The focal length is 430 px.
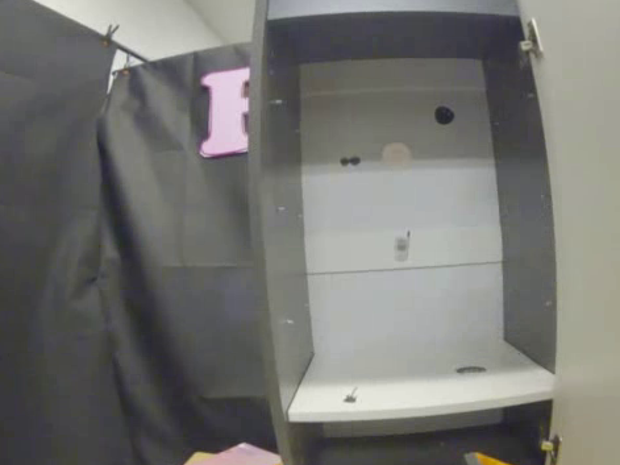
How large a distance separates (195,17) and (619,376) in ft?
11.013

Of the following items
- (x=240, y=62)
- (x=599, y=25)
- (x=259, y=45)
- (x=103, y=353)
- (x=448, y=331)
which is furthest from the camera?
(x=240, y=62)

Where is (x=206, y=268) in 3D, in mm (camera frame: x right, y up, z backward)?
(-294, -111, -1156)

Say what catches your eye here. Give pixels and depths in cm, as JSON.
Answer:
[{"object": "tall grey cabinet", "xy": [399, 224], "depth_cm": 78.5}]

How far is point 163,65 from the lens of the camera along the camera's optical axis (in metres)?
1.346

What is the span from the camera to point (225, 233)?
1189 millimetres

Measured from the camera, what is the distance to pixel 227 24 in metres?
3.041

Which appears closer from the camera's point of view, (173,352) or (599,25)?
(599,25)

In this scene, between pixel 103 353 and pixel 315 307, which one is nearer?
pixel 315 307

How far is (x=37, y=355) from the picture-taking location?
0.898 metres

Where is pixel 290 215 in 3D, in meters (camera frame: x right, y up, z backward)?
(-0.032, 0.031, -0.678)

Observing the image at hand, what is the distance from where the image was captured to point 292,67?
2.402ft

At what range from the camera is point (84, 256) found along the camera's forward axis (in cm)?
112.1

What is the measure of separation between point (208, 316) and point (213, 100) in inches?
30.08

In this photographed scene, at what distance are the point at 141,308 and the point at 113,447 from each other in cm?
49.2

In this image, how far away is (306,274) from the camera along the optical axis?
2.623 ft

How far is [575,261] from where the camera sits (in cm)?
43.0

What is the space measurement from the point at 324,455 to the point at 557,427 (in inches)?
17.82
